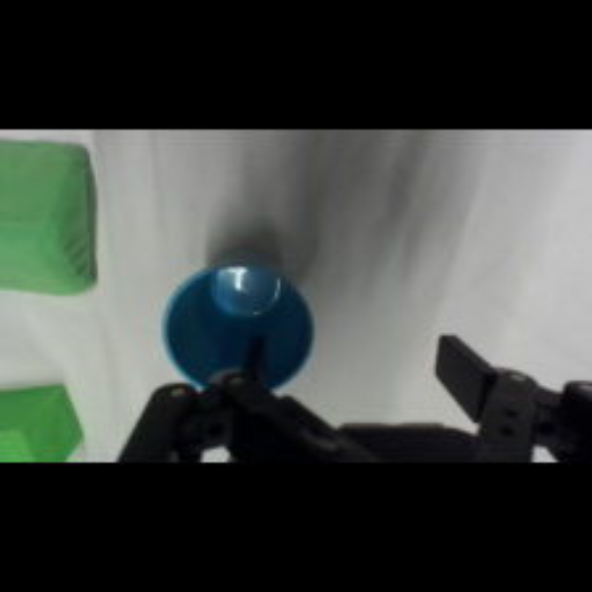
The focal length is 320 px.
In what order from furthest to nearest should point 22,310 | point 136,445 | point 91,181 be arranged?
point 22,310
point 91,181
point 136,445

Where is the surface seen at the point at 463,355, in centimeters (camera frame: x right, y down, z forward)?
(6.6, 2.2, 12.7)

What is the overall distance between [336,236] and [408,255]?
5.7cm

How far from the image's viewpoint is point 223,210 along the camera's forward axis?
0.223 m

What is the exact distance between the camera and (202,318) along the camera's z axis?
0.218 meters

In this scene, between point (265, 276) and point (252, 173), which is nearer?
point (252, 173)

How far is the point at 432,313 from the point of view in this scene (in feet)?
0.854

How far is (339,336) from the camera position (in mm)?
262

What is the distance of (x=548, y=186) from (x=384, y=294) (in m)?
0.140

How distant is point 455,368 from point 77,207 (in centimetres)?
23.0

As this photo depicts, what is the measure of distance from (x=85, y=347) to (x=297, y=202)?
0.657 ft

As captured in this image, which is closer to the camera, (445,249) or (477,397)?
(477,397)

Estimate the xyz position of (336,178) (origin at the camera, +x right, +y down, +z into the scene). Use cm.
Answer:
(2.7, -8.4, 22.1)

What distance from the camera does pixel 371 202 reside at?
22.8cm

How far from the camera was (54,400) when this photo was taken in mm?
254

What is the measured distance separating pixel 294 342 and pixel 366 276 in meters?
0.087

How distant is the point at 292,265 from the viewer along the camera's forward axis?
0.784ft

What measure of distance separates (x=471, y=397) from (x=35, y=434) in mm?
286

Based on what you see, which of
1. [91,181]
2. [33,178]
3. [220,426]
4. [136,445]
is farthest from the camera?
[91,181]

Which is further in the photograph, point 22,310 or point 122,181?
point 22,310

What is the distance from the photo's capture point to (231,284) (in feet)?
0.784

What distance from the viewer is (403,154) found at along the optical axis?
21.8 centimetres

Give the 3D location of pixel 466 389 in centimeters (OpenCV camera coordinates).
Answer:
(6.6, 3.5, 12.5)
